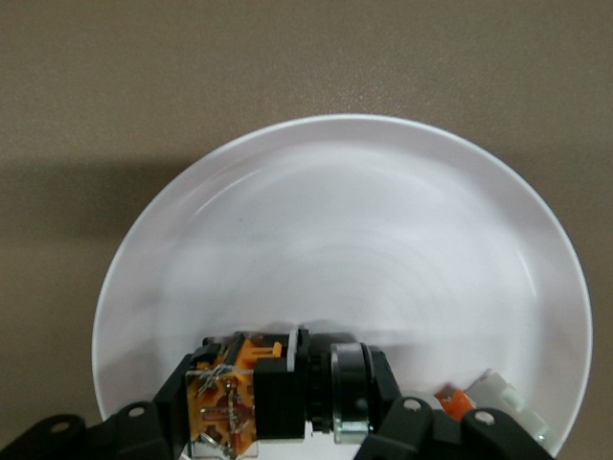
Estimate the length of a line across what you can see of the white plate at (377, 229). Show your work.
Actual span ≈ 16.9 cm
Opposite edges: (113, 261), (584, 281)
Apparent span = √((584 - 113)² + (281 - 261)²) = 471 px
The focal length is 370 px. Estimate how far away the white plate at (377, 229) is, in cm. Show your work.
Depth = focal length · actual span / apparent span = 370 · 16.9 / 471 = 13.3 cm
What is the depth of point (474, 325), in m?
0.15
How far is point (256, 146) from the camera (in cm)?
12.8
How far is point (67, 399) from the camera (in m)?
0.15
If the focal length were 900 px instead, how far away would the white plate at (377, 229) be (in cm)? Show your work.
Depth = focal length · actual span / apparent span = 900 · 16.9 / 471 = 32.3 cm
